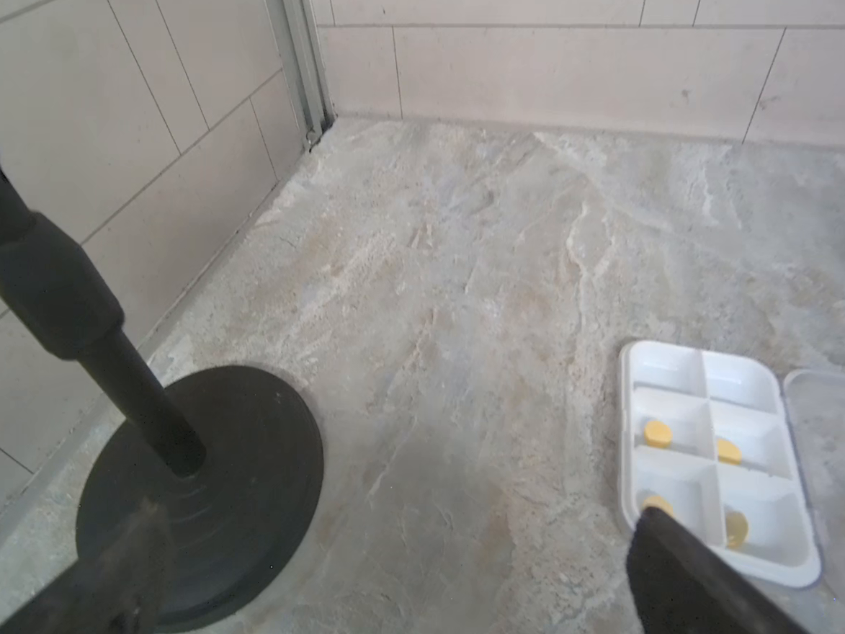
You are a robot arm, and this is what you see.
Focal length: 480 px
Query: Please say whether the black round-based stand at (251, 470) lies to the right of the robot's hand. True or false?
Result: False
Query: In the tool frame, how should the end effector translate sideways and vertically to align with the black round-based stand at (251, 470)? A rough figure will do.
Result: 66 mm to the left and 93 mm down
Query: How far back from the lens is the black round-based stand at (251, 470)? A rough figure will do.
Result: 218 mm
